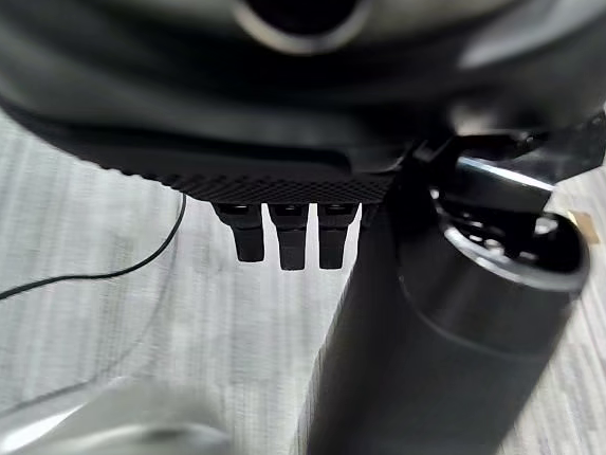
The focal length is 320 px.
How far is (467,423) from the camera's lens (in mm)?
64

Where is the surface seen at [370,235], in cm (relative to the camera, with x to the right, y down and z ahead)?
(1.6, 0.2, 7.4)

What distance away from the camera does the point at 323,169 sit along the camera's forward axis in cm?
6.4

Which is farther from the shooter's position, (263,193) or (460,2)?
(263,193)

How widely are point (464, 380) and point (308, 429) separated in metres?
0.06

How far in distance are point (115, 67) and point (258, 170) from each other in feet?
0.09

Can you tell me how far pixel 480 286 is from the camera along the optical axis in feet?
0.17

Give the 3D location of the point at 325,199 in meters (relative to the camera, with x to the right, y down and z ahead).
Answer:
(0.006, -0.008, 0.087)

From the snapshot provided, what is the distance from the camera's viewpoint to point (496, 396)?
2.35 inches

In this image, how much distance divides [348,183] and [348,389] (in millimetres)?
49

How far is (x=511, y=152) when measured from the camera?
5.5cm

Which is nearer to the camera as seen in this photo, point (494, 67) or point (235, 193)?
point (494, 67)

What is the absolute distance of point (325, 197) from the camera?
3.35 inches

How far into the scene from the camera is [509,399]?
61 mm

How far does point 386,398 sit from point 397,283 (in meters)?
0.03

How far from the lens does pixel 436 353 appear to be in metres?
0.06

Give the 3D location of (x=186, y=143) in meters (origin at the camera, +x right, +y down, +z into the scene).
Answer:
(-0.021, -0.015, 0.060)

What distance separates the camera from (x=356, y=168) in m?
0.06

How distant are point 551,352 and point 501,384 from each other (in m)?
0.01

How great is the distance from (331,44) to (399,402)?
0.225ft
